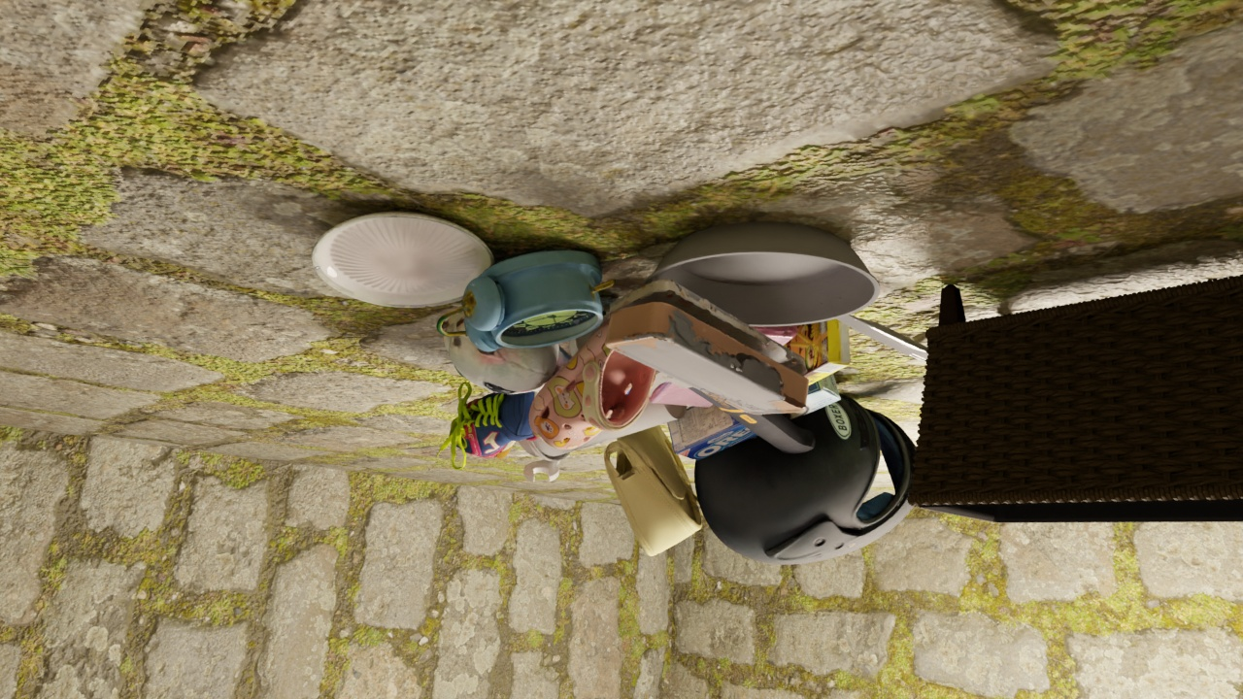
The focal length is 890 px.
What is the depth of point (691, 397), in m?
0.99
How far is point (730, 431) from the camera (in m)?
1.11
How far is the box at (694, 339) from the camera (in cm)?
81.4
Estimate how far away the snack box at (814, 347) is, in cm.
97.2
